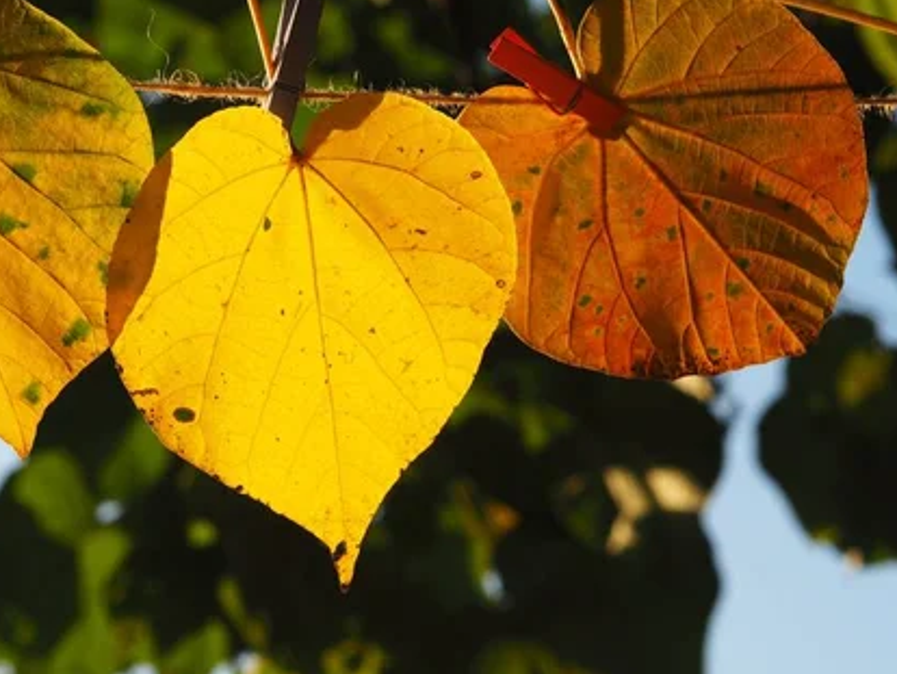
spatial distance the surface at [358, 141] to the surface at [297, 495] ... 8.3 cm
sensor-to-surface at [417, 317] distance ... 43.8 cm
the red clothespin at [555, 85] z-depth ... 44.3 cm
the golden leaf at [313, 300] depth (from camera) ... 44.8 cm
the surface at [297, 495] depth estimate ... 44.6 cm
